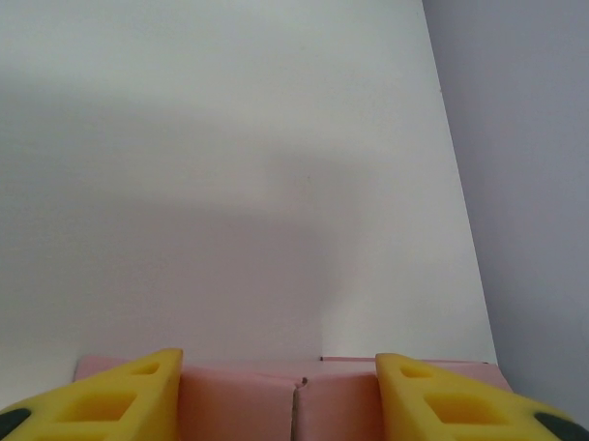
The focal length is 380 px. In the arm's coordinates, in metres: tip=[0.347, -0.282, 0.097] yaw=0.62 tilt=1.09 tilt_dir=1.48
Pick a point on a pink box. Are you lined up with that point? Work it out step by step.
Pink box: at (312, 411)
Where the gripper would land, going straight down: (288, 372)
Offset right in the picture ≈ -0.011 m, after correcting for the viewing angle (in raw pixels, the point is right of the landing spot)
Offset up in the picture ≈ -0.007 m
Picture right, in the arm's axes = (cos(yaw), sin(yaw)) = (cos(0.62), sin(0.62)) = (0.814, 0.581)
Picture up, in the arm's axes = (-sin(yaw), cos(yaw)) = (-0.581, 0.814)
Move = offset right × picture right + offset up × picture up = -0.011 × (0.814, 0.581) + (-0.007) × (-0.581, 0.814) = (-0.005, -0.012) m
New position = tip + move = (0.347, -0.282) + (-0.005, -0.012) = (0.342, -0.294) m
Length of the move = √((-0.005)² + (-0.012)²) = 0.013 m
Lined up (within 0.02 m)? 0.013 < 0.02, so yes
